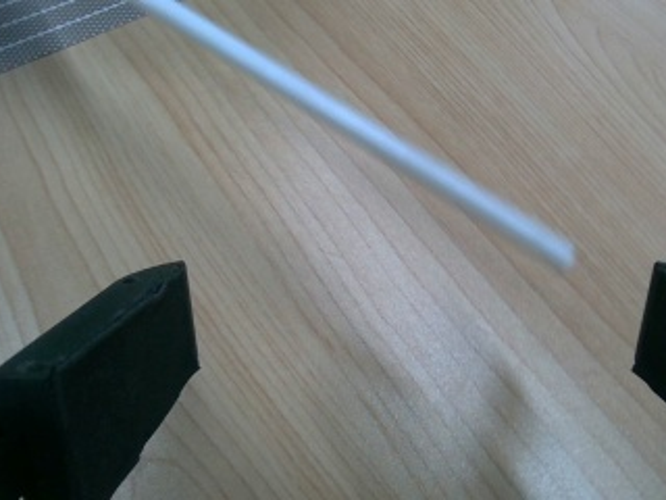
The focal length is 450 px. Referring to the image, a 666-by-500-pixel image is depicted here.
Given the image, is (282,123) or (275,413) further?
(282,123)

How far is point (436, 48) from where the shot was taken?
18.7 cm

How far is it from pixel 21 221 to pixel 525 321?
6.56 inches

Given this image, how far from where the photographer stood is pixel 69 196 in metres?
0.161

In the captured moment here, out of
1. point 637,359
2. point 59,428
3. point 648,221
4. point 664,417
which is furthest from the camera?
point 648,221

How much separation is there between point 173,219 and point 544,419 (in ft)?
0.432

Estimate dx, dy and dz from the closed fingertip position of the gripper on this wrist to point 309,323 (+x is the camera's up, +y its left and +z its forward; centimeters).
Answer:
(-1.4, 2.6, 2.8)

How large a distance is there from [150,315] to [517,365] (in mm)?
105

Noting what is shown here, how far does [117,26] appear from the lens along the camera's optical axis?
7.66 inches

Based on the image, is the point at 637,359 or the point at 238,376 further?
the point at 238,376

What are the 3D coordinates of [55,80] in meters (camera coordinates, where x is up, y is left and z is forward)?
(0.065, 0.106, 0.183)

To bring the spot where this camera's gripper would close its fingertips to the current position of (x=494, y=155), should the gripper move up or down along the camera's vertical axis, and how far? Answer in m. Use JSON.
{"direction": "up", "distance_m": 0.044}

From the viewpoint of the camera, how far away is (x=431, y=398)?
129 millimetres

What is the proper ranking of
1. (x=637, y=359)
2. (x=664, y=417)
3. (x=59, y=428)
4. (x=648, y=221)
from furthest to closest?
(x=648, y=221), (x=664, y=417), (x=637, y=359), (x=59, y=428)

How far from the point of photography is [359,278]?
14.5cm

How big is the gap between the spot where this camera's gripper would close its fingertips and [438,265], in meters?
0.038

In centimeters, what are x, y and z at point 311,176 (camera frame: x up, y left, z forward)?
(2.6, 0.7, 16.2)

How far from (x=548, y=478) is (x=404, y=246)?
7.9cm

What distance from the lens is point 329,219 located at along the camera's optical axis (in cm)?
15.4

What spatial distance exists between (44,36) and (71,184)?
75mm

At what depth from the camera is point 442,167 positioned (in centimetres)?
16.1

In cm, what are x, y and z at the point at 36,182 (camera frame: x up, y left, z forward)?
(2.3, 10.1, 16.3)

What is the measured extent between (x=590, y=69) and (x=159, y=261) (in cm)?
18.4

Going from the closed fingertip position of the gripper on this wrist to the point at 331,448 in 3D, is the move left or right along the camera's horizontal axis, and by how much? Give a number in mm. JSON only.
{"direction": "left", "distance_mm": 19}

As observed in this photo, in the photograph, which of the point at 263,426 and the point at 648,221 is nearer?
the point at 263,426

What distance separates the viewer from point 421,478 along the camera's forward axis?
120 millimetres

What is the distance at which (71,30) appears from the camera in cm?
19.4
